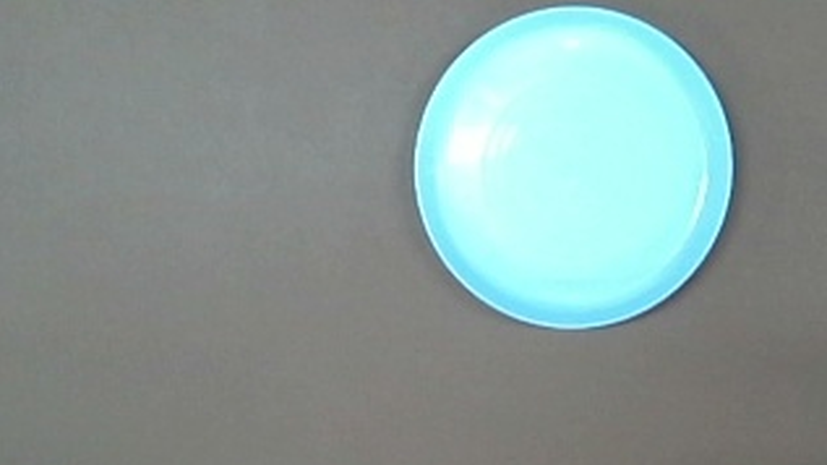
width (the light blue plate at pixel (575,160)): 185 millimetres
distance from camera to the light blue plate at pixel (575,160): 600 millimetres
